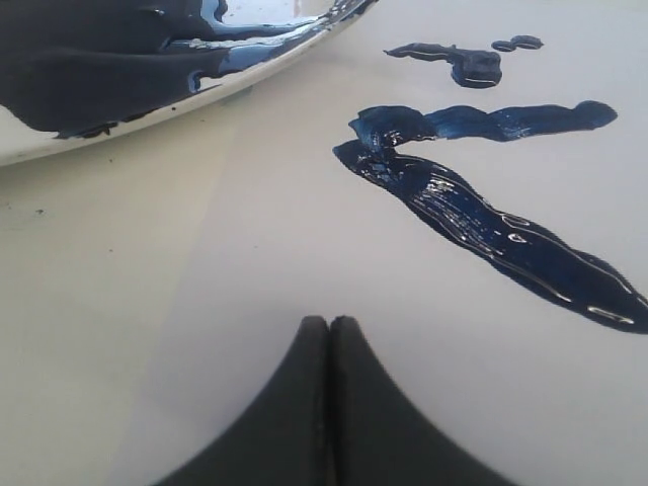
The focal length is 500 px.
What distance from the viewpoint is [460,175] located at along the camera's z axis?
17.0 centimetres

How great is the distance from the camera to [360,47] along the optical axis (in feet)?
0.732

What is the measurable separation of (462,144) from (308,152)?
0.056m

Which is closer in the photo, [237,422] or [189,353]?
[237,422]

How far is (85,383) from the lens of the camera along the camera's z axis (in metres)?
0.118

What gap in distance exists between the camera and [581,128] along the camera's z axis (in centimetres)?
19.3

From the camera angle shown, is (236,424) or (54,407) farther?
(54,407)

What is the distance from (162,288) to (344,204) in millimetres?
60

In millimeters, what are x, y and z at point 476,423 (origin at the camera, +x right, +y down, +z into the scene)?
(36, 47, 117)

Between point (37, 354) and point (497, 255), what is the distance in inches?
4.96

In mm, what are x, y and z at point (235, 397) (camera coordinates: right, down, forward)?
(-21, 42, 118)

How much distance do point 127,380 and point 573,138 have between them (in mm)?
171

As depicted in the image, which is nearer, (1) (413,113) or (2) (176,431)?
(2) (176,431)

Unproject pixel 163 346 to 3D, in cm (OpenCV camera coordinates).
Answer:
(-3.9, 3.1, 12.4)

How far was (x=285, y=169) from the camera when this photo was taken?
0.168 m

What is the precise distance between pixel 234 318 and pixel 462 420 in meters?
0.061

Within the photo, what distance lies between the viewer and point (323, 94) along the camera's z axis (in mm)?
196

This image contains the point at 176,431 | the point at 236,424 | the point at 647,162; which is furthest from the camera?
the point at 647,162

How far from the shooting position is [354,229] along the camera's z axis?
15.2 cm

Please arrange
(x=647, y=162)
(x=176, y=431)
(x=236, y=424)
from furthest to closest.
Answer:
(x=647, y=162)
(x=176, y=431)
(x=236, y=424)

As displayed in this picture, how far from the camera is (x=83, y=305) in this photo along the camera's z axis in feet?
0.429

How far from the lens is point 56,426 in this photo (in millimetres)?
112

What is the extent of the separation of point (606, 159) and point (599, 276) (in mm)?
56
